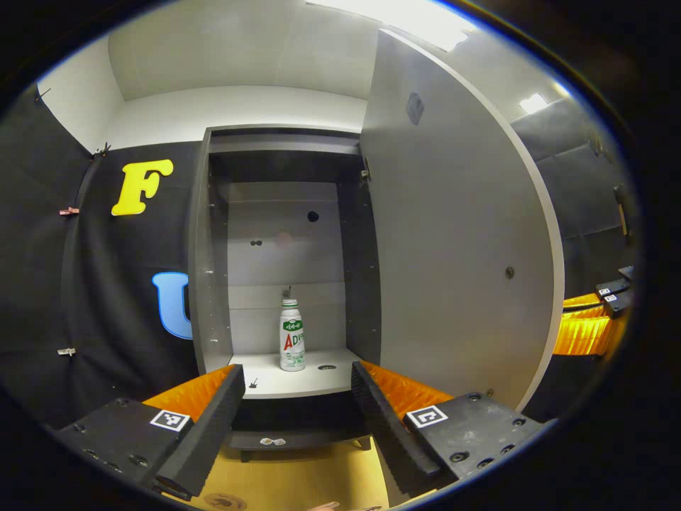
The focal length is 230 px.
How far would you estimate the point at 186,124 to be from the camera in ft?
2.893

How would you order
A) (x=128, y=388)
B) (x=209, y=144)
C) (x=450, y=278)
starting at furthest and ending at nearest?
(x=128, y=388), (x=209, y=144), (x=450, y=278)

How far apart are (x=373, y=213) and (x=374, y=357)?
1.219 feet

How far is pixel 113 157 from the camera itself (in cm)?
61.9

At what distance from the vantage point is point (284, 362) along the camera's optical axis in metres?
0.499

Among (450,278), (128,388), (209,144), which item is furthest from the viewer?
(128,388)

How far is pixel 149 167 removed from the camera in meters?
0.716

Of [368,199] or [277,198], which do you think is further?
[277,198]

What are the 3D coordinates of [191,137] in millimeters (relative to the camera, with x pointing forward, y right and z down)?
(875, -761, -749)

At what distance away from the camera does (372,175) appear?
1.547 feet

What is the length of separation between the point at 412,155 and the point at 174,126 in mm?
1331

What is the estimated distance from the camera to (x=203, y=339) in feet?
1.080

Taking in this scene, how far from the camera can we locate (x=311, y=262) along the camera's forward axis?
2.330ft

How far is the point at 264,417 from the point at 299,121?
1705 mm

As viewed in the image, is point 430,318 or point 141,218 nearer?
point 430,318

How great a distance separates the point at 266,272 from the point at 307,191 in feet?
1.125

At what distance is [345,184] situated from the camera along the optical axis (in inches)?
26.56

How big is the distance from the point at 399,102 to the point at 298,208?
19.83 inches

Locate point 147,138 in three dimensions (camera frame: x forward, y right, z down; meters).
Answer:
(0.752, -1.017, -0.771)

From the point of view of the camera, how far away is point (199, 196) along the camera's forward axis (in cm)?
35.7

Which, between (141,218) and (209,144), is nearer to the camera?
(209,144)

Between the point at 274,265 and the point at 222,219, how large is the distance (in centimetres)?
22.7

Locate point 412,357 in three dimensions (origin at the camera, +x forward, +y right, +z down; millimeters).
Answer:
(344, 133, 194)
